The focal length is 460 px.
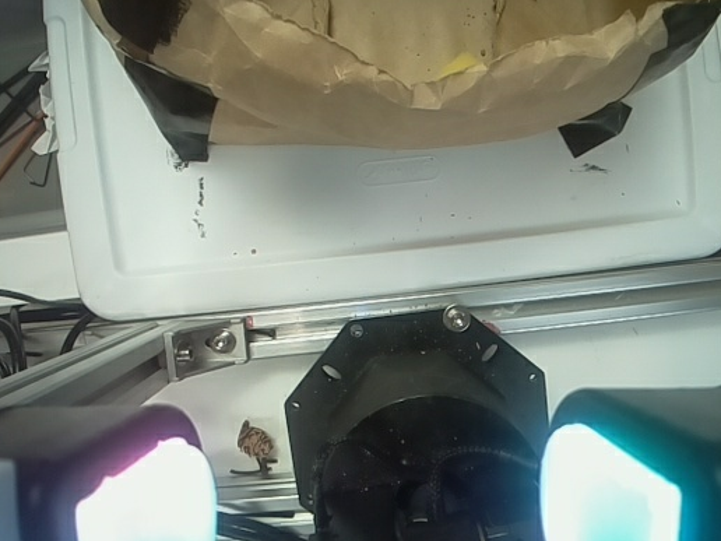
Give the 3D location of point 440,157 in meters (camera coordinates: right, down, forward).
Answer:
(0.049, -0.069, 0.283)

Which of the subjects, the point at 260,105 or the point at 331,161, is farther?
the point at 331,161

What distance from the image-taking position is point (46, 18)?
28.0 cm

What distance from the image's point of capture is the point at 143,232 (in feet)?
0.944

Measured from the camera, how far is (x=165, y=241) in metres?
0.288

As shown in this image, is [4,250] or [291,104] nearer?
[291,104]

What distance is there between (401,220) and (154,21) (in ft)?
0.562

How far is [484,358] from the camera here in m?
0.278

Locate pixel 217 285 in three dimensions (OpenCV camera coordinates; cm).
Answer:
(-9.0, 1.0, 28.9)

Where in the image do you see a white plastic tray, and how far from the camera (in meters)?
(408, 210), 0.285 meters

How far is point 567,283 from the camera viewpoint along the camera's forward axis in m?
0.283

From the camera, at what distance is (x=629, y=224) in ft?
0.923

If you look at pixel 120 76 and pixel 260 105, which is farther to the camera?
pixel 120 76

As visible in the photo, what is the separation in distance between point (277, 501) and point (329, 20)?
1.034 ft

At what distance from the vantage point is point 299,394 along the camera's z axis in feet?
0.939

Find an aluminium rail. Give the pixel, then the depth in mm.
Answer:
[562,302], 283 mm

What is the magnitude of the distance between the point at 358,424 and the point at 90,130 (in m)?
0.243

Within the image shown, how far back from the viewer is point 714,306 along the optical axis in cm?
27.9

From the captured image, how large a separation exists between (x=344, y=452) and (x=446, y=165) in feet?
0.576
